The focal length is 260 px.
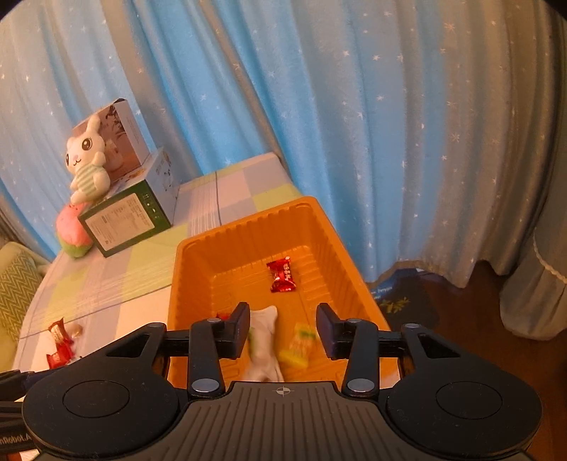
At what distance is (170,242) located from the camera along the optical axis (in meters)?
0.51

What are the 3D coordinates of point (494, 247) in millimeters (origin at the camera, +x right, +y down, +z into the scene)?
(1008, 11, 974)

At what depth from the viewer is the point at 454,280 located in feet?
3.40

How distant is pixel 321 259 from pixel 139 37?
0.73m

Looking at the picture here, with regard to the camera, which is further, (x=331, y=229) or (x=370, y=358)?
(x=331, y=229)

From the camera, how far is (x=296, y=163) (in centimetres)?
80.7

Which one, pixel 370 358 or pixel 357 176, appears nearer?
pixel 370 358

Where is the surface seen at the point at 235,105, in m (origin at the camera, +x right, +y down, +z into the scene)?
(-0.137, -0.405, 0.687)

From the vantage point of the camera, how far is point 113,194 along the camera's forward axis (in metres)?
0.47

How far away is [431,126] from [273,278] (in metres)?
0.71

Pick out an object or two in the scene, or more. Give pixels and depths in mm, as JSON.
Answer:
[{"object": "small yellow-green wrapped candy", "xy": [298, 346], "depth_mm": 274}, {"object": "orange ribbed plastic tray", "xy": [245, 227], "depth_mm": 380}, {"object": "red foil-wrapped sweet", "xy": [282, 277], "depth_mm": 350}, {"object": "long white-and-green snack packet", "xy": [264, 340], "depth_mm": 272}]

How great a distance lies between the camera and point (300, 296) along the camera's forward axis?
33.5cm

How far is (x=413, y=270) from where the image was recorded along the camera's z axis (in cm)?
118.7

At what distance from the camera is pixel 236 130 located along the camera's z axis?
0.76 m

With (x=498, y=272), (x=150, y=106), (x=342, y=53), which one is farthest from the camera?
(x=498, y=272)

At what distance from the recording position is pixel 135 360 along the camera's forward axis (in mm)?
62

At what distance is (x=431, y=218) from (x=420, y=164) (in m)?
0.26

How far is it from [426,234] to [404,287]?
0.911ft
